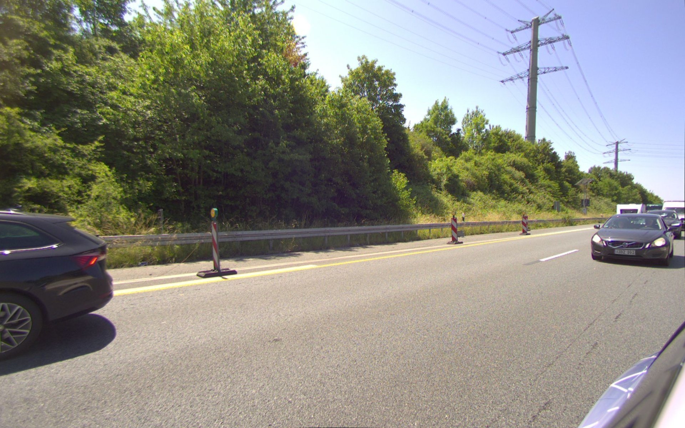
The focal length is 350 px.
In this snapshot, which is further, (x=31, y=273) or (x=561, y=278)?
(x=561, y=278)

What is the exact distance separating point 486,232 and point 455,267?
1663 cm

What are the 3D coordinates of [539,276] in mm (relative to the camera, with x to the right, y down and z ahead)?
(4513, 1435, 7917)

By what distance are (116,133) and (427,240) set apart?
14.4 m

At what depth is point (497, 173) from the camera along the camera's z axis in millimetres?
41160

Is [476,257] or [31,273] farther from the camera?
[476,257]

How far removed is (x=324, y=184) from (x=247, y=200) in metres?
4.61

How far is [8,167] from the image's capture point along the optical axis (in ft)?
34.0

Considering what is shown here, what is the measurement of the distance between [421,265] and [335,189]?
12.1m

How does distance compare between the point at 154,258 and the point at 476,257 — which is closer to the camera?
the point at 154,258

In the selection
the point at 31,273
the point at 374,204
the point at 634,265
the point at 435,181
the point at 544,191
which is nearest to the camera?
the point at 31,273

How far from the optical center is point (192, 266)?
932cm

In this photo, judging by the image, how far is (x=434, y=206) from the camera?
27.7 metres

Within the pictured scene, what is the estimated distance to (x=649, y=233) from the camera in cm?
1002

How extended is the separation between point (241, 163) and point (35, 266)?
1160cm

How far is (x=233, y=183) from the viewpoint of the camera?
1729cm

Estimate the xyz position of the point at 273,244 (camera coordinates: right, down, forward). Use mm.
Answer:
(-2361, 1230, 13065)

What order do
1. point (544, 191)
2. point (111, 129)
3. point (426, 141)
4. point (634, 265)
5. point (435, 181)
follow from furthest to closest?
point (544, 191)
point (426, 141)
point (435, 181)
point (111, 129)
point (634, 265)

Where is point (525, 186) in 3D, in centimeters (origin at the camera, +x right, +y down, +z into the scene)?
(2350, -290, 4435)

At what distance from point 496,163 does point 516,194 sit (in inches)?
178

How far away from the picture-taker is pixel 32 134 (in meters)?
10.8

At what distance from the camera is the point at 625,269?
892 centimetres

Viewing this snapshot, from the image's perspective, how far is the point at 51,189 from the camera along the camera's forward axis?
1004 cm
